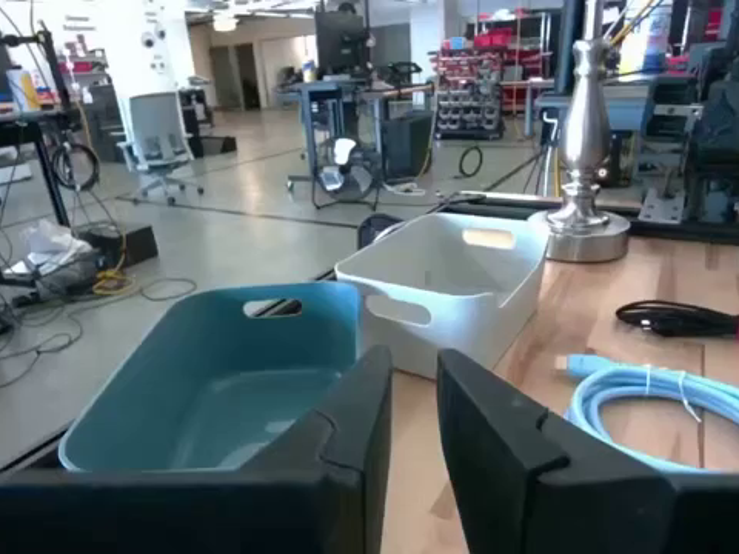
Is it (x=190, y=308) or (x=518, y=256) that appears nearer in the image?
(x=190, y=308)

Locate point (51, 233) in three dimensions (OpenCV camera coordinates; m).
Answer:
(-1.882, -0.259, 2.924)

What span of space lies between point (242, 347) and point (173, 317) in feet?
0.23

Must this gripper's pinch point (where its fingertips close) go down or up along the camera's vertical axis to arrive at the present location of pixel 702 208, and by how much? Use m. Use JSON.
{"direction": "up", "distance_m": 0.102}

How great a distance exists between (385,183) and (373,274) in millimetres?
3415

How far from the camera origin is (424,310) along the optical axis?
396 mm

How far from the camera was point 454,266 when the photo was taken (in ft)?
1.71

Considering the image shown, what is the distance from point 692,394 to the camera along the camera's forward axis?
30.1cm

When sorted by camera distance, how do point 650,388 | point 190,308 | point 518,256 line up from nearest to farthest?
point 650,388, point 190,308, point 518,256

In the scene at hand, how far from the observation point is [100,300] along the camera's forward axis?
271.1 cm

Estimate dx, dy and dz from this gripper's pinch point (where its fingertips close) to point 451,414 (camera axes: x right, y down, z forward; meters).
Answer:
(0.005, 0.005, -0.019)

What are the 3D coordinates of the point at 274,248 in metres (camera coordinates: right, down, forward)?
(-0.563, -0.168, 2.963)

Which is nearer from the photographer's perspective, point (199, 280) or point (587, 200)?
point (587, 200)

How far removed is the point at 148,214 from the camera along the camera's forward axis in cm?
385.0

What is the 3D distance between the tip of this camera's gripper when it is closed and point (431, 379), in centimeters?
25.8

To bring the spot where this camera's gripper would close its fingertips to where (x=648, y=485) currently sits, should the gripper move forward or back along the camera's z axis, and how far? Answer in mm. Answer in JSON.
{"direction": "back", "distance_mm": 72}

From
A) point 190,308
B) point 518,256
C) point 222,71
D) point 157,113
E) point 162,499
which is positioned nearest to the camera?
point 162,499

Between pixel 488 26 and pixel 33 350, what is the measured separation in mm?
4324

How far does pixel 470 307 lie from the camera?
35.2 centimetres

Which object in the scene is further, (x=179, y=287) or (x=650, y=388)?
(x=179, y=287)

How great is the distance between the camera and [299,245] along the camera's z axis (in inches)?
116.41

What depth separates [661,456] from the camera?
0.27m

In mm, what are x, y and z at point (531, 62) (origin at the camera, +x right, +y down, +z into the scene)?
(1460, -1933, 4494)

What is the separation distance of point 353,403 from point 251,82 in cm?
569.1

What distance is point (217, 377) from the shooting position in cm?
38.7

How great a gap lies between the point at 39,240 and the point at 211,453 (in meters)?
3.22

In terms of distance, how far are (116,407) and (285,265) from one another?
2474 mm
